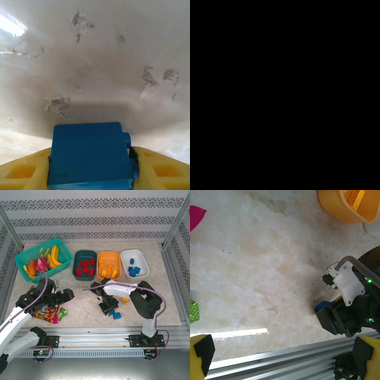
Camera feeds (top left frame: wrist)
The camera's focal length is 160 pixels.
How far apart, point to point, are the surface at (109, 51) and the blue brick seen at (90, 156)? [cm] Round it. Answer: about 5 centimeters
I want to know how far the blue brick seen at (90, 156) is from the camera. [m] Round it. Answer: about 0.08 meters
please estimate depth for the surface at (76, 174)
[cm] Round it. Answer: about 7 centimeters
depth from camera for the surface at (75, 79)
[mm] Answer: about 69 millimeters
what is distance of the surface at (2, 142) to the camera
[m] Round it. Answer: about 0.10 meters
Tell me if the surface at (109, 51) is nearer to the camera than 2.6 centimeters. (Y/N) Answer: N
